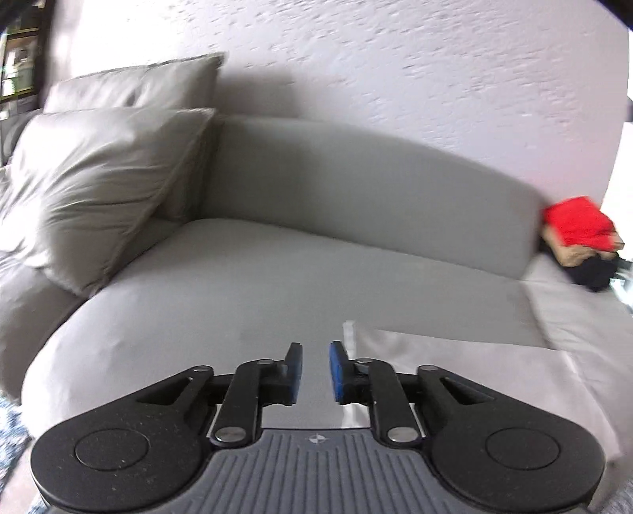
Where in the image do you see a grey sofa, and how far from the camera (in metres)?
[245,285], 0.451 metres

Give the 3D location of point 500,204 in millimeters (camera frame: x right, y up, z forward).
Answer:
(442, 186, 608)

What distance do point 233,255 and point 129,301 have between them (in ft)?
0.69

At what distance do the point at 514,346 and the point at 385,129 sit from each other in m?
0.61

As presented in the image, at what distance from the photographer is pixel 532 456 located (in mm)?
44

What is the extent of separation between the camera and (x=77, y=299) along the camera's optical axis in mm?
378

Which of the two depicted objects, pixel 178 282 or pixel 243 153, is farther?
pixel 243 153

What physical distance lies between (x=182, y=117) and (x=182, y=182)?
164 mm

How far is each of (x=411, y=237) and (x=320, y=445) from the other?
2.102ft

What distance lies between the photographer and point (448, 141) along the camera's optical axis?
676 millimetres

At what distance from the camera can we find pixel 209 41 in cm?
63.6

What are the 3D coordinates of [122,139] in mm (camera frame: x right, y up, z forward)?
(-422, 304, 478)

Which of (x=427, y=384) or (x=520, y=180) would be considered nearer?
(x=427, y=384)

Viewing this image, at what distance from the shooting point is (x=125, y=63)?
689 mm

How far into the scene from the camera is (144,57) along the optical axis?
675 mm

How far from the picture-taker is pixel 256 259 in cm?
52.1

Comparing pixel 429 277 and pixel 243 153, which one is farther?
pixel 243 153

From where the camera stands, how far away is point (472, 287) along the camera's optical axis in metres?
0.56
